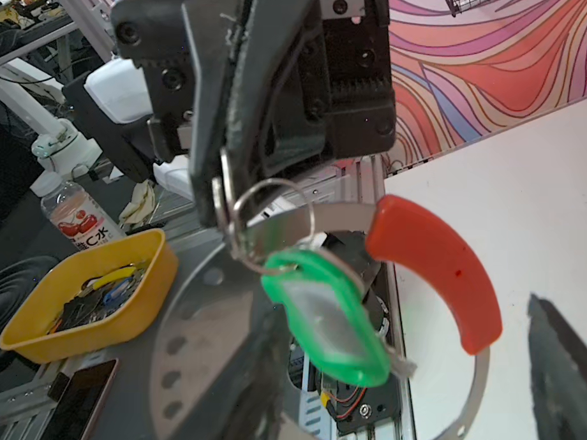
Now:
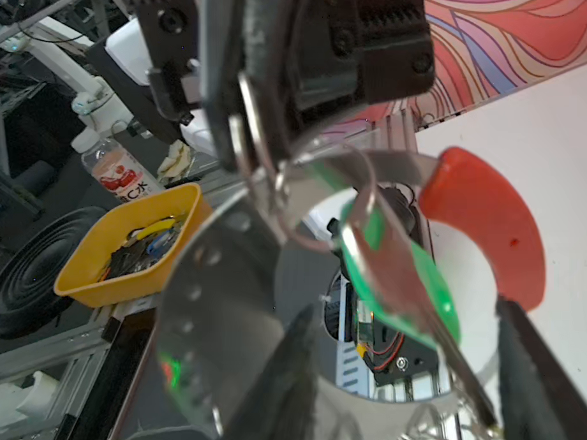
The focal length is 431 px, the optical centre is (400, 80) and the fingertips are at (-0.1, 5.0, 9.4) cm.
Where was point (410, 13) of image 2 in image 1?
[377, 80]
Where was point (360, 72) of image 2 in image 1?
[328, 134]
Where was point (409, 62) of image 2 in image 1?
[374, 125]
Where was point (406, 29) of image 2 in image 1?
[372, 95]
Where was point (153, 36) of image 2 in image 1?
[156, 92]
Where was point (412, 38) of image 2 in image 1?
[377, 104]
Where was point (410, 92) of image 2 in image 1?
[374, 149]
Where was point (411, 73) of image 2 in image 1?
[374, 135]
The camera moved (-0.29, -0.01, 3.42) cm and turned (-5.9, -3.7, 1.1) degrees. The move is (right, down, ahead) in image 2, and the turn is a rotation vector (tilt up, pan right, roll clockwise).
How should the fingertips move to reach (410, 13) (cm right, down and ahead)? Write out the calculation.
Same point in image 1: (377, 80)
Lens distortion: small, but non-square pixels can throw off triangulation
Depth ≈ 16.0 cm
Right of the camera = (x - centre x) × depth / focal length = (410 - 400) × 16.0 / 431 = 0.4 cm
Down from the camera = (y - centre y) × depth / focal length = (13 - 80) × 16.0 / 431 = -2.5 cm
Offset = (right, down, depth) - fingertips = (0.4, -2.5, 16.0) - (-0.1, 5.0, 9.4) = (0.5, -7.5, 6.6) cm
Between the fingers? no
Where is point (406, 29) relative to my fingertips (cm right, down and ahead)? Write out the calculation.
Same point in image 1: (372, 95)
Lens distortion: small, but non-square pixels can throw off triangulation
Depth ≈ 15.6 cm
Right of the camera = (x - centre x) × depth / focal length = (406 - 400) × 15.6 / 431 = 0.2 cm
Down from the camera = (y - centre y) × depth / focal length = (29 - 80) × 15.6 / 431 = -1.8 cm
Offset = (right, down, depth) - fingertips = (0.2, -1.8, 15.6) - (-0.1, 5.0, 9.4) = (0.3, -6.8, 6.2) cm
Between the fingers? no
